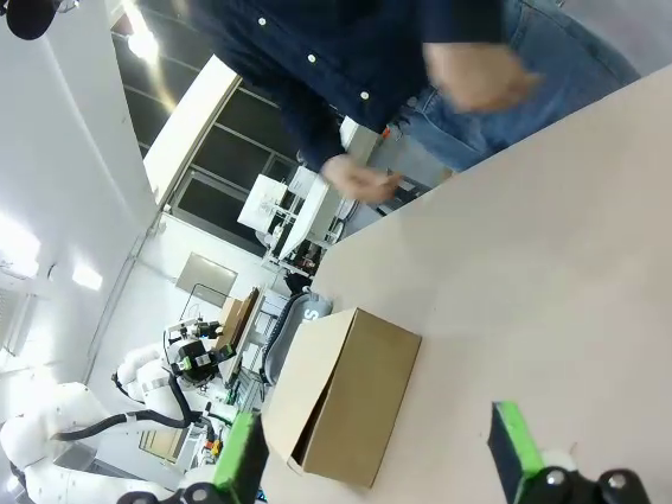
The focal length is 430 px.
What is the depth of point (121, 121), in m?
3.178
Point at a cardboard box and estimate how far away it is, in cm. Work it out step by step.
Pixel: (328, 418)
Endpoints: (310, 472), (366, 312)
Apparent size = √((366 − 310)² + (472 − 312)²) = 170 px
Actual size ≈ 18.0 cm
Depth = focal length × actual size / apparent size = 430 × 18.0 / 170 = 45.5 cm
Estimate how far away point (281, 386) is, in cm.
63.2
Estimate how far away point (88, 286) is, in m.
4.101
